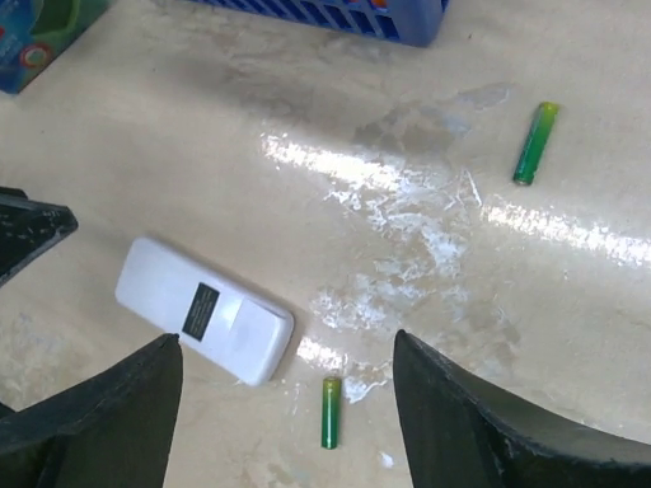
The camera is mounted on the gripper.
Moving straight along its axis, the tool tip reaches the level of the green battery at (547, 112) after 6 inches.
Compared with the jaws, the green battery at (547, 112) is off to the right.
